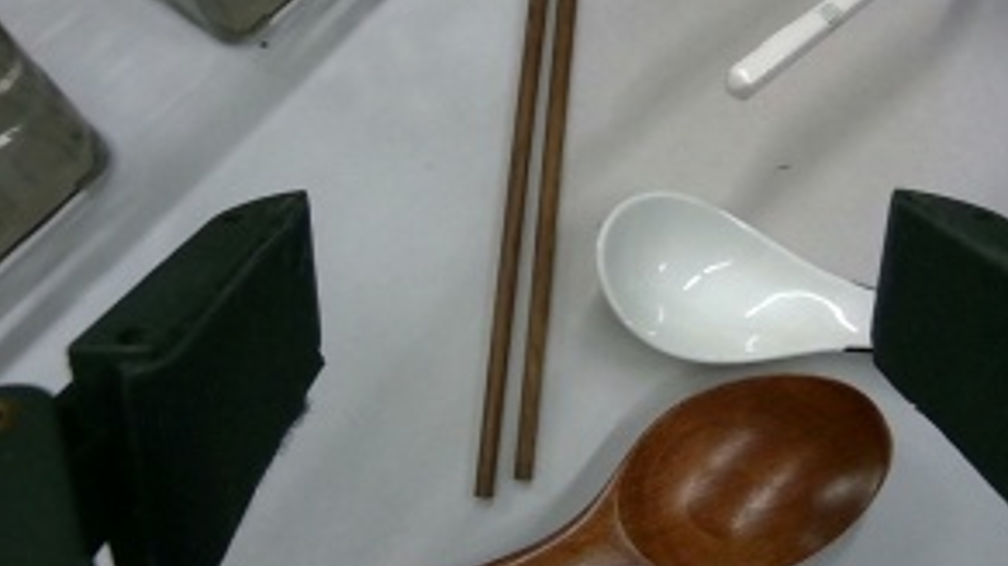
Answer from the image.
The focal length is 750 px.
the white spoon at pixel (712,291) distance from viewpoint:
19 centimeters.
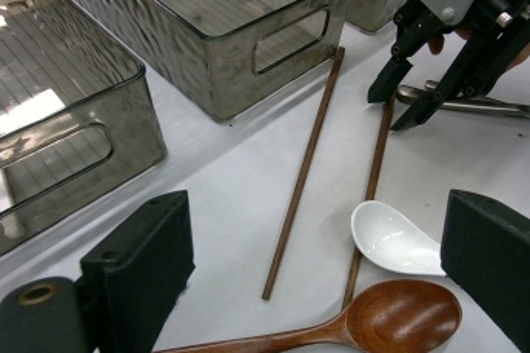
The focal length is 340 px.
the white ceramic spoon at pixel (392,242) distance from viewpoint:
21 centimeters.
